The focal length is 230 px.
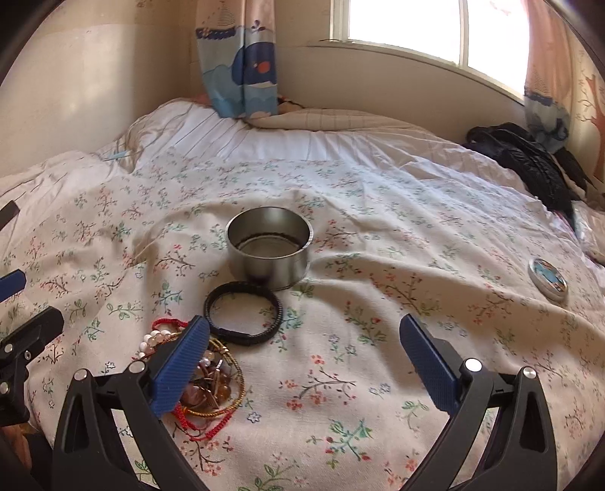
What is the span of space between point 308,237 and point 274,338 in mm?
122

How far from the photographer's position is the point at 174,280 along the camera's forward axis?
23.0cm

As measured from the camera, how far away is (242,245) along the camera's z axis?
0.295 metres

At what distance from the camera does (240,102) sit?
80.9 centimetres

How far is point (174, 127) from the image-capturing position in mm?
615

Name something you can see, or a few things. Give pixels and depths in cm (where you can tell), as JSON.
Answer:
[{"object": "black braided band", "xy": [244, 312]}, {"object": "round metal tin", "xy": [269, 242], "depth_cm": 30.5}, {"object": "small round lid", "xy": [549, 280]}]

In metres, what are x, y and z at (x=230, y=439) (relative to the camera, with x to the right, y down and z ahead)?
(-0.050, 0.127, 0.115)

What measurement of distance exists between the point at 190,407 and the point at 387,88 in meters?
1.205

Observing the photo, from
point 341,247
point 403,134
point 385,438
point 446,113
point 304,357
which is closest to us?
point 385,438

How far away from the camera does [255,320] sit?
0.217 meters

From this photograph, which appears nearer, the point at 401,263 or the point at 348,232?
the point at 401,263

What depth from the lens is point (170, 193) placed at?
412mm

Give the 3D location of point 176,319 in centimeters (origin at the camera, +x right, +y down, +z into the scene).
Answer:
(-12.6, 6.6, 19.9)

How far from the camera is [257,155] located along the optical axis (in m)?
0.623

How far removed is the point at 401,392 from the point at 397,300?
0.331 ft

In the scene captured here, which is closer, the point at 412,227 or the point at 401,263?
the point at 401,263

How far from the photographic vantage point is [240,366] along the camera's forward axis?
0.173 metres
